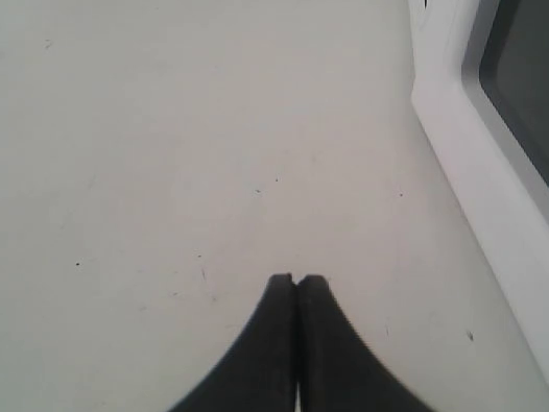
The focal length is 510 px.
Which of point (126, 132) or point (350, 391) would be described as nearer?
point (350, 391)

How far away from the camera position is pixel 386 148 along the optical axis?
35.5 centimetres

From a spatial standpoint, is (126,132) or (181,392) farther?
(126,132)

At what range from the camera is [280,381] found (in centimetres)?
7.7

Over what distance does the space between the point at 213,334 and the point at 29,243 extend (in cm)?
12.7

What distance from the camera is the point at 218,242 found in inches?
11.92

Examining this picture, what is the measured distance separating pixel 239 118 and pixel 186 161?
5.8cm

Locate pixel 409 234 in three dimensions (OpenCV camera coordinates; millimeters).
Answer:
(80, 17, 303)

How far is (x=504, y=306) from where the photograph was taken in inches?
10.59

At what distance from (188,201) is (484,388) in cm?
19.4

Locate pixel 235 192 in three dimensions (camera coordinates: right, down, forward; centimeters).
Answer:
(-2.5, -0.9, 33.1)

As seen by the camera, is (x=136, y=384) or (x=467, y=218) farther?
(x=467, y=218)

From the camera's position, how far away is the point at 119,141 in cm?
37.0

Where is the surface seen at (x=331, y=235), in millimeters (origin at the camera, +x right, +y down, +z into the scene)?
(34, 17, 303)

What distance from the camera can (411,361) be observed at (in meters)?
0.249

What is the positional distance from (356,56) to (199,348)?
289 millimetres

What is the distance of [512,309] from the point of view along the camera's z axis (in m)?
0.265

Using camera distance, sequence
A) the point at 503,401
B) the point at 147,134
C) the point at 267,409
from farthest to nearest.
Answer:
the point at 147,134, the point at 503,401, the point at 267,409

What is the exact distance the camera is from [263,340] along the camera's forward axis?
88 millimetres

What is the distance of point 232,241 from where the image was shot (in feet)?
0.994

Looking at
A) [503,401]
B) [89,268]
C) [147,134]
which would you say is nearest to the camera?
[503,401]

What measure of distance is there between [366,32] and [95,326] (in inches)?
13.60

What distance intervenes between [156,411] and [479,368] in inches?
5.91
